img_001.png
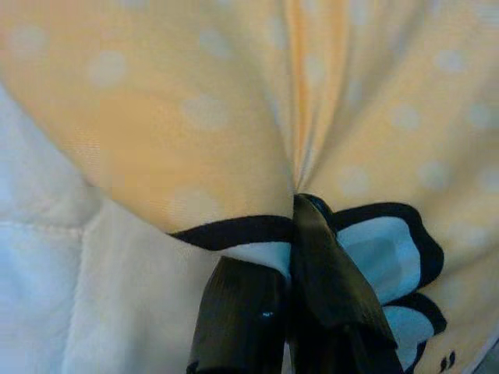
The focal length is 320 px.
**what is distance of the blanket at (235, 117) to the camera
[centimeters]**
6.6

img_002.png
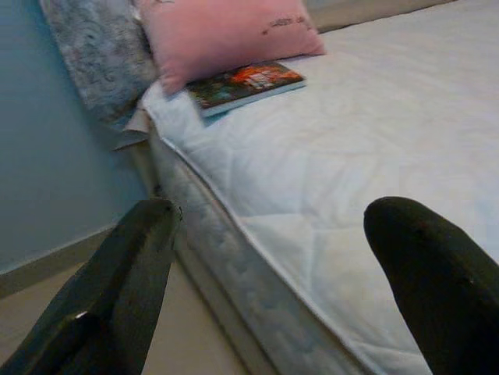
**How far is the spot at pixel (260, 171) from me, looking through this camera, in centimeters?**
43.0

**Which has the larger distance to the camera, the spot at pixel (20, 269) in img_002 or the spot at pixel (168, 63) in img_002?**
spot at pixel (20, 269) in img_002

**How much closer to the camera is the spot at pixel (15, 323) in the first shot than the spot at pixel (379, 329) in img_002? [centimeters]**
18.0

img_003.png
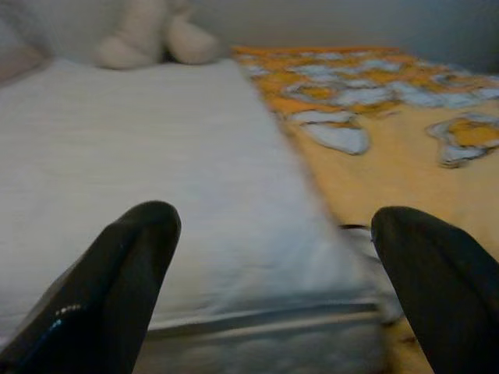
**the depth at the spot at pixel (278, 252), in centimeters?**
39.3

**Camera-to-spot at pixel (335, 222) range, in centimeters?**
40.3

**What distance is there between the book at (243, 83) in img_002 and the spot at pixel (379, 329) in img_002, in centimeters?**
47.1

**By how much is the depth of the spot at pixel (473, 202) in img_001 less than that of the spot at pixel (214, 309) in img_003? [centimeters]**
25.9

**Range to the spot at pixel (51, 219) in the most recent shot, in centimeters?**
41.1

